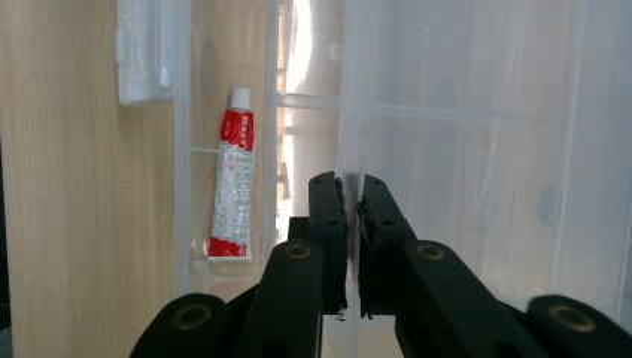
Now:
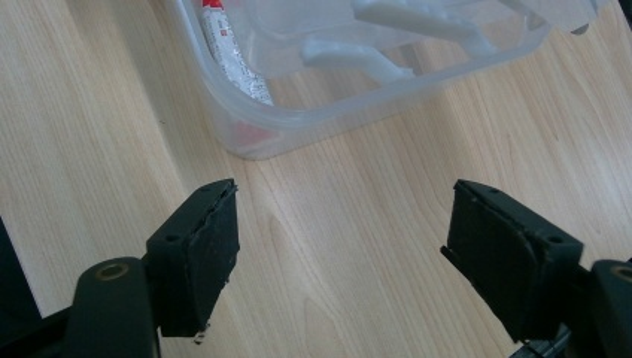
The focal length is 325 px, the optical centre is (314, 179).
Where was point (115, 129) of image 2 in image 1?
[118, 214]
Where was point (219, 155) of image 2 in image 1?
[193, 255]
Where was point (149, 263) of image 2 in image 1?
on the gripper
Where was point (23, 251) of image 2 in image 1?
[14, 292]
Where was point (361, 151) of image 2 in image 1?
hidden
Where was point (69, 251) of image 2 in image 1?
[49, 300]
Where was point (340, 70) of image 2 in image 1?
hidden
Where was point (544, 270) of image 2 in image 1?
on the gripper
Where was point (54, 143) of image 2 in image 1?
[66, 214]
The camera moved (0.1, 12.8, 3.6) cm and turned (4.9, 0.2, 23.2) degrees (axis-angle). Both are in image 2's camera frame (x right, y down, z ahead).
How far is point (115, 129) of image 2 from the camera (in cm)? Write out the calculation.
In image 1: (118, 214)
Lens distortion: small
With the camera's turn undone = (118, 214) rotated by (-4.9, -0.2, -23.2) degrees = (148, 319)
Shift in y = 319 - 129 = 190 px
Pixels from centre = 319 - 179 = 140 px
Depth = (focal length * move down - pixels from centre * move ahead) / shift = (325 * 12.8 - 140 * 3.6) / 190 = (4160 - 504) / 190 = 3656 / 190 = 19.2 cm
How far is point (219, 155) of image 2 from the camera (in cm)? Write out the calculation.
In image 1: (193, 255)
Lens distortion: small
With the camera's turn undone = (193, 255) rotated by (-4.9, -0.2, -23.2) degrees = (235, 328)
Shift in y = 328 - 155 = 173 px
Pixels from centre = 328 - 179 = 149 px
Depth = (focal length * move down - pixels from centre * move ahead) / shift = (325 * 12.8 - 149 * 3.6) / 173 = (4160 - 536.4) / 173 = 3623.6 / 173 = 20.9 cm
